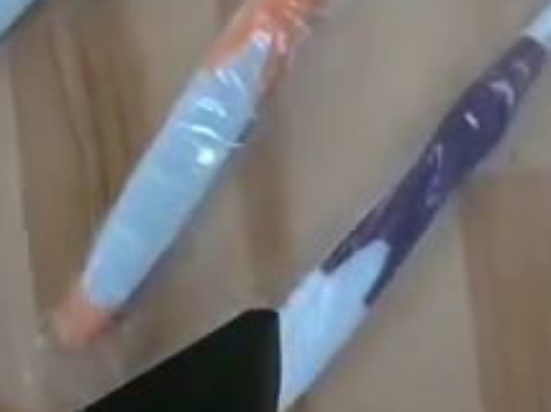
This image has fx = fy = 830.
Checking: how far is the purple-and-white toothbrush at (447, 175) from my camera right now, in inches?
~6.3 inches
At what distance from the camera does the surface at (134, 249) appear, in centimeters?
~16.7 centimeters
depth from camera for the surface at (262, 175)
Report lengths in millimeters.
~169 millimeters
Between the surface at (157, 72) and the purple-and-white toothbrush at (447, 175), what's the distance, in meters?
~0.062 meters
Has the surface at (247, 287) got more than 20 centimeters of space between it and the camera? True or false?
false
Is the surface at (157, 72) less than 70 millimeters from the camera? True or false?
false
